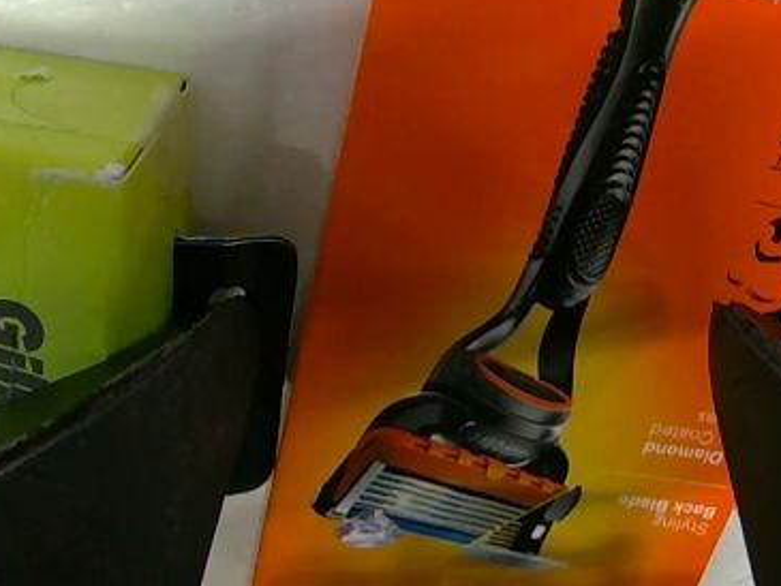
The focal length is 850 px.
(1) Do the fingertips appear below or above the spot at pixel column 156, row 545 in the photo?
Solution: Above
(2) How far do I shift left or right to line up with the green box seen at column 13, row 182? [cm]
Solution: Left 5.6 centimeters
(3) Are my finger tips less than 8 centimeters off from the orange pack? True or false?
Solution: True
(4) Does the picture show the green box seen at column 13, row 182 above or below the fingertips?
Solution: Above
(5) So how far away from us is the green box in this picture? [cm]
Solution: 10.1 centimeters
